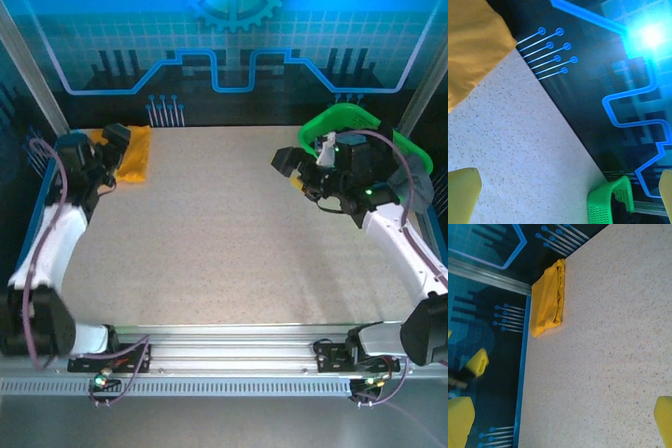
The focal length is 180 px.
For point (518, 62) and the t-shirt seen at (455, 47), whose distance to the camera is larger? point (518, 62)
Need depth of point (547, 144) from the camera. 19.9 inches
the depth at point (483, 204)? 13.0 inches
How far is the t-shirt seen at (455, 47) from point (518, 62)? 7.0 inches
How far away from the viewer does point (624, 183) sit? 28.6 inches
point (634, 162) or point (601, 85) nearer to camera point (601, 85)
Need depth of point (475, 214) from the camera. 12.5 inches
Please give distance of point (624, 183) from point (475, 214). 23.2 inches
